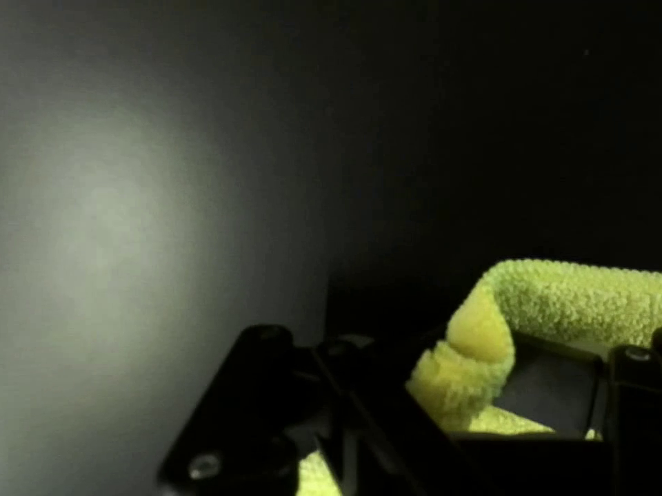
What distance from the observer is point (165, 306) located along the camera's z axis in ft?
0.56

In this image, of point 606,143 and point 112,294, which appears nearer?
point 606,143

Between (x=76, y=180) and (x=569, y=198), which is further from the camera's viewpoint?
(x=76, y=180)

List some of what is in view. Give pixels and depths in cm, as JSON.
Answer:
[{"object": "towel", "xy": [598, 296], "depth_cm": 13.9}]

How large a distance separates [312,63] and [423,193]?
0.05m

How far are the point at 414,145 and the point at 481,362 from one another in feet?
0.21

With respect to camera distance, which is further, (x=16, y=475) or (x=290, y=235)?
(x=16, y=475)

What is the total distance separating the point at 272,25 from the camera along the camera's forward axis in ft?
0.47

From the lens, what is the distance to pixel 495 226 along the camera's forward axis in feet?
0.49

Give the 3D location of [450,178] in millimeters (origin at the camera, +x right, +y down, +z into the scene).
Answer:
(35, -20, 147)

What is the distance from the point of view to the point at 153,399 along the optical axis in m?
0.18

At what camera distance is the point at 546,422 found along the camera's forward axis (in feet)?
0.30

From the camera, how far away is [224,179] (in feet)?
0.52

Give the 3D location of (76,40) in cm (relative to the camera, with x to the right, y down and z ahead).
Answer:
(-7.5, -6.2, 15.5)

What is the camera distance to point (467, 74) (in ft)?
0.46

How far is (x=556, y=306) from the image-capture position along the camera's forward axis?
14.2 centimetres

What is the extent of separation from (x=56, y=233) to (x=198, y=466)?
0.381 ft

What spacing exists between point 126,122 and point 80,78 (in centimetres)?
1.8
